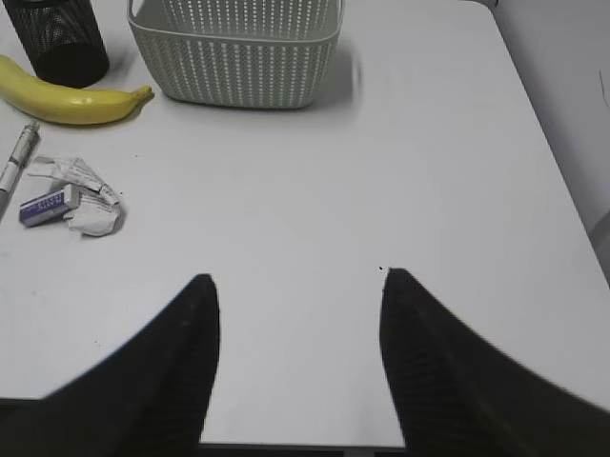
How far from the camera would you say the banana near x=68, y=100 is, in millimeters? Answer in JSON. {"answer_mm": 448}
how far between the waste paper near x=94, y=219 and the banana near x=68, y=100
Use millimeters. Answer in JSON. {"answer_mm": 133}
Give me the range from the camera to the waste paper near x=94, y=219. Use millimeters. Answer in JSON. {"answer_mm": 396}
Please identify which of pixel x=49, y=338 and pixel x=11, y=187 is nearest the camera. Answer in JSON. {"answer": "pixel x=49, y=338"}
